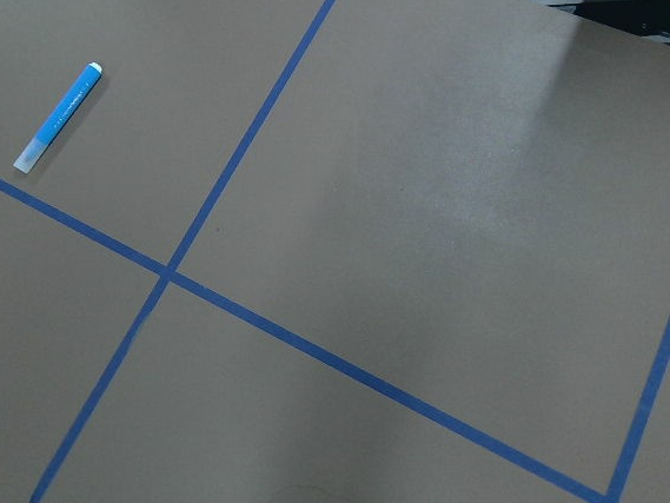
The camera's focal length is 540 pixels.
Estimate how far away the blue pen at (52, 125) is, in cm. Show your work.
Physical size ≈ 13.2 cm
Edges: (20, 169), (98, 64)
Size in the image = √((98 - 20)² + (169 - 64)²) = 131 px
Depth = focal length · physical size / size in the image = 540 · 13.2 / 131 = 54.4 cm
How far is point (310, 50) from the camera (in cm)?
54.9
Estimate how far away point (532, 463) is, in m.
0.423
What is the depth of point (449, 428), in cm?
43.7
